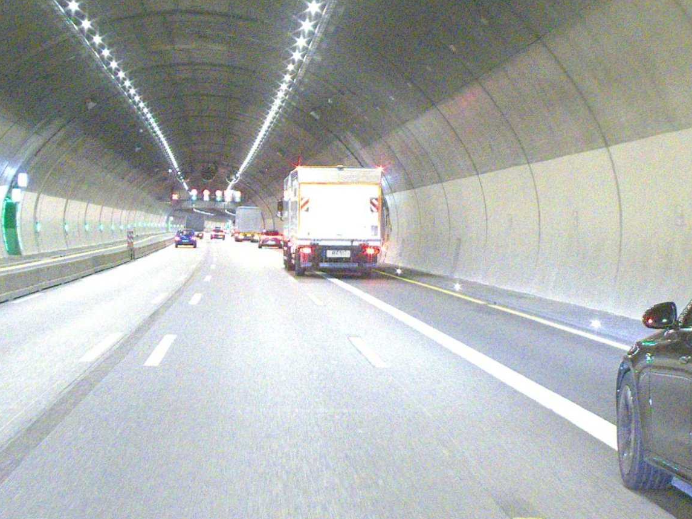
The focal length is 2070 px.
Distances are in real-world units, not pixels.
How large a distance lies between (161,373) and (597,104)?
18.8m

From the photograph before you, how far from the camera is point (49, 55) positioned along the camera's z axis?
212 ft

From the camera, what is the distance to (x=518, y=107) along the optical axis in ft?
156

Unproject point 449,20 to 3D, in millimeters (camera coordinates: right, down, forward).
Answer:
(2285, -5204, 45533)

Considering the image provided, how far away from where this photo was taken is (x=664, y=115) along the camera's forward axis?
32.9m

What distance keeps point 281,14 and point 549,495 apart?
51169 millimetres

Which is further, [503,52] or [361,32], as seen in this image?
[361,32]

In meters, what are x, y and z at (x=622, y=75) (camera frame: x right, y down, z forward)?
(4.56, -3.02, 34.32)

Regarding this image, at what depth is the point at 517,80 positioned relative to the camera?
44.6 m

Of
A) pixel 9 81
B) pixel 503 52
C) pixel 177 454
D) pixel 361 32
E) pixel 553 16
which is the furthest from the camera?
pixel 9 81

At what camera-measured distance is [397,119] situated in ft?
243

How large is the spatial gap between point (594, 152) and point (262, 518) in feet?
99.8

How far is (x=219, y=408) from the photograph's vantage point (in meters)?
17.2

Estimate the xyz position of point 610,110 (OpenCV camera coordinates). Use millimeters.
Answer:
(4760, -2663, 37385)

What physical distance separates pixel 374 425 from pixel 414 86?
4666 centimetres

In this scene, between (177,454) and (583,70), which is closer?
(177,454)

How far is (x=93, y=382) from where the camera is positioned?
19.7 metres

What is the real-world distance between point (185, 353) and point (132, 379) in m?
4.22

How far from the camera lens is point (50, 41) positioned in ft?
203

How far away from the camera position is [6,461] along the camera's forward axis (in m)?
13.2

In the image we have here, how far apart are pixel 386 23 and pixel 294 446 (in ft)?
129

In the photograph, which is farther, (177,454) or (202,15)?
(202,15)

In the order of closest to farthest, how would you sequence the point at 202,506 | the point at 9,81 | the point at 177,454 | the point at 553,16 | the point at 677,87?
the point at 202,506 < the point at 177,454 < the point at 677,87 < the point at 553,16 < the point at 9,81
